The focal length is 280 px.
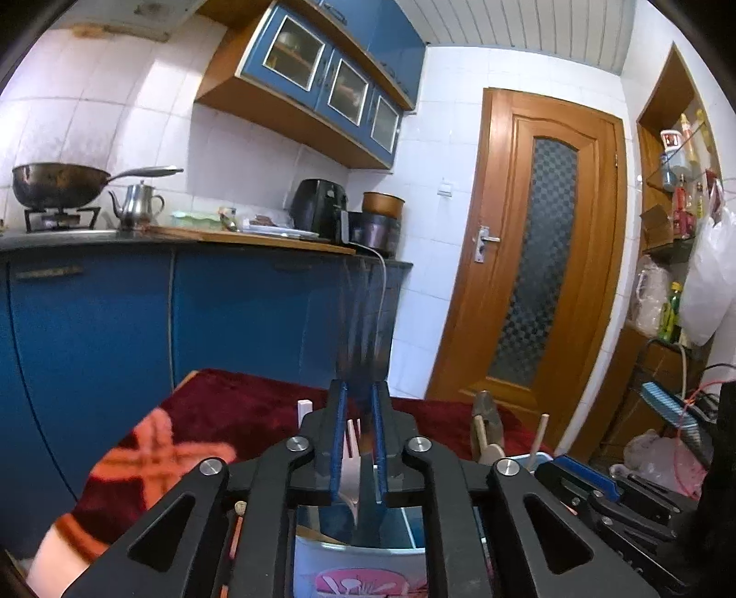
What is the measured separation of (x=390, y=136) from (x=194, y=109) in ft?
3.457

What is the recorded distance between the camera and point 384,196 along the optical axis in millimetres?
1340

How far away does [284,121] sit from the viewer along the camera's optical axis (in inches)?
37.94

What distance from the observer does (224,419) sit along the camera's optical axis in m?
0.302

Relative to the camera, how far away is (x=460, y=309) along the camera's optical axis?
1338 mm

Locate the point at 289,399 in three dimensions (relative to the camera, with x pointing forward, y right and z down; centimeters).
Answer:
(38.5, -10.4, 12.1)

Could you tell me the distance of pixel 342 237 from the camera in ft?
3.732

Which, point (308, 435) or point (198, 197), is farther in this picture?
point (198, 197)

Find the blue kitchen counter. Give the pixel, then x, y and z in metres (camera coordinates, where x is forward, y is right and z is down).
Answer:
[184,295], at (0.531, -0.385, -0.043)

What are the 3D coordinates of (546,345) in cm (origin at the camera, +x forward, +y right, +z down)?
(118.8, 91.3, 15.1)

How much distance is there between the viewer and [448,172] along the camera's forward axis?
1.357 meters

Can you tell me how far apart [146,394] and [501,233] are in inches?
57.82

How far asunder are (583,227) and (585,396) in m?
0.855

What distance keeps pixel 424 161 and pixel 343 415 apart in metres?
1.636

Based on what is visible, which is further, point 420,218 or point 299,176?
point 420,218

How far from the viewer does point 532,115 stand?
1011mm

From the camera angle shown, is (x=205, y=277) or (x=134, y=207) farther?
(x=134, y=207)

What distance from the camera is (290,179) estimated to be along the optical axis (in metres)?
1.280
